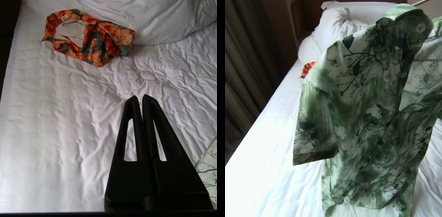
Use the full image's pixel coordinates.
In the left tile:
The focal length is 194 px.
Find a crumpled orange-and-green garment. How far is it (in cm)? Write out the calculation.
Position in the image: (89, 36)
Edges: (79, 59), (94, 17)
Apparent size = sqrt((94 - 79)^2 + (59 - 17)^2) = 45 px
Actual size: about 20.4 cm
Distance = focal length * actual size / apparent size = 194 * 20.4 / 45 = 87.9 cm
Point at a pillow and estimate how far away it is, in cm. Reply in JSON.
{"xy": [159, 17], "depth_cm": 91.3}
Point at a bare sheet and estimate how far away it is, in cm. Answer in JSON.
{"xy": [65, 120], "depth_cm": 71.4}
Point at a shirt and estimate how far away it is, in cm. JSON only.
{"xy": [103, 40], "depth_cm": 85.3}
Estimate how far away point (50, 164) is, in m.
0.616
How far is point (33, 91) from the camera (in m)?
0.780
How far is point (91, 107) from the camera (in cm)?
75.9
